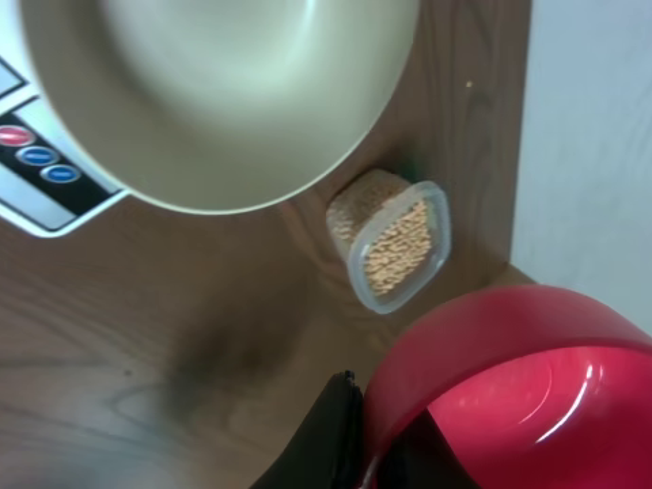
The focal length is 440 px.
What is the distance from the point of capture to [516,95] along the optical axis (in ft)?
1.729

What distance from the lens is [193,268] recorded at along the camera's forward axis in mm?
376

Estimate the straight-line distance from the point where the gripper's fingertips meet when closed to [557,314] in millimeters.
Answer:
44

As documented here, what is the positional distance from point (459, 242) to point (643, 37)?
1.245 feet

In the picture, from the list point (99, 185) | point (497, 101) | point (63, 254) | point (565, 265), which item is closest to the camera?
point (99, 185)

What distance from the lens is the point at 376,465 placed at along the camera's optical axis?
0.070 metres

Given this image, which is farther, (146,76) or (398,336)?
(398,336)

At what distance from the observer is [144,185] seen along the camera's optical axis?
18.9 cm

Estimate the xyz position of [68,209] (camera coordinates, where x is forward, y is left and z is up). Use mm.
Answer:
(266, 145, 20)

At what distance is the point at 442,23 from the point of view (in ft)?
1.236

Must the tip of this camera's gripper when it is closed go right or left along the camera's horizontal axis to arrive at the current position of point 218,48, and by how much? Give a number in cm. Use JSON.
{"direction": "left", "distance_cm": 6.5}

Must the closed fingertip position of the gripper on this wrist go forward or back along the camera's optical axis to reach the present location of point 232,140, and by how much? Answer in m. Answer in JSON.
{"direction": "forward", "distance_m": 0.152}

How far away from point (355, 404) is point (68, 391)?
14.57 inches

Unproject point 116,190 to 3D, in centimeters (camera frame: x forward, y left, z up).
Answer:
(27.3, 12.2, 3.2)

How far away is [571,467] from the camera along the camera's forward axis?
0.105 meters

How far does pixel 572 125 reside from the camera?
1.654 feet

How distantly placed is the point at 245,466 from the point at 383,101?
24.65 inches

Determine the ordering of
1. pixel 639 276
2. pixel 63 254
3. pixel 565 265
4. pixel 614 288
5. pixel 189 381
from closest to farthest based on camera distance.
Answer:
1. pixel 63 254
2. pixel 189 381
3. pixel 639 276
4. pixel 614 288
5. pixel 565 265

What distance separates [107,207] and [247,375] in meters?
0.310

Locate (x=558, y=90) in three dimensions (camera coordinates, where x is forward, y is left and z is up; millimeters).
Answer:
(484, -270, 179)

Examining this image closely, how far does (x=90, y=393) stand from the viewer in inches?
15.37

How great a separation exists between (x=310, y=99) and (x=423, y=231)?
0.822 feet

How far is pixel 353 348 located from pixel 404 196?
1.177ft

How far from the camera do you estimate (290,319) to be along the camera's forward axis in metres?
0.513

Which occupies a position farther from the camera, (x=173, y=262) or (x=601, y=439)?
(x=173, y=262)

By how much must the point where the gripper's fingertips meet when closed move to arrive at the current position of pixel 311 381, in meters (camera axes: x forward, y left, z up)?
(0.554, 0.029, -0.165)

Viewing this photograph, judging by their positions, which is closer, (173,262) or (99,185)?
(99,185)
